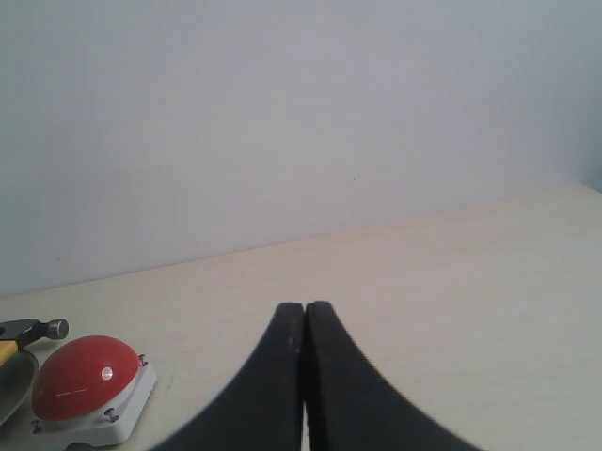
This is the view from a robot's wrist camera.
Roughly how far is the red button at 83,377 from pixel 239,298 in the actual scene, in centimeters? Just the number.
22.3
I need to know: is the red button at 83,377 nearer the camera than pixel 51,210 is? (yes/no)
Yes
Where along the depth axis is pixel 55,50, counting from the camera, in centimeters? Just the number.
61.0
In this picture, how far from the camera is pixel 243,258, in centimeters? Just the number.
70.2
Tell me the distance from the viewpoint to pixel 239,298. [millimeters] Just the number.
597
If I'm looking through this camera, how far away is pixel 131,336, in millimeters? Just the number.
564
